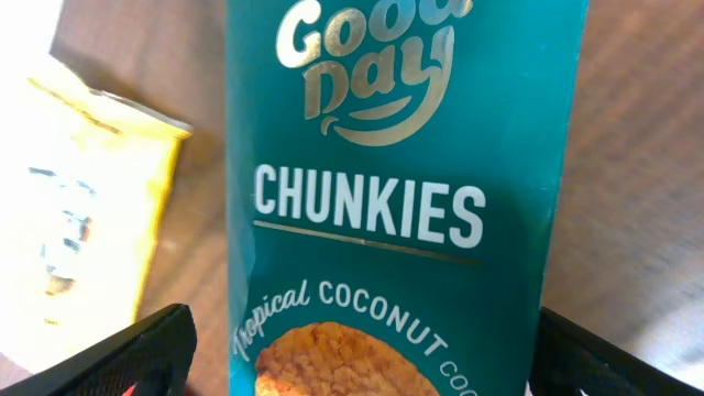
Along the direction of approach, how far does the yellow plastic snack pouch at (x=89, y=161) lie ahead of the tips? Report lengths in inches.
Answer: ~2.7 inches
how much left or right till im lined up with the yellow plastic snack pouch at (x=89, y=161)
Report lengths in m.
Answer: Left: 0.111 metres
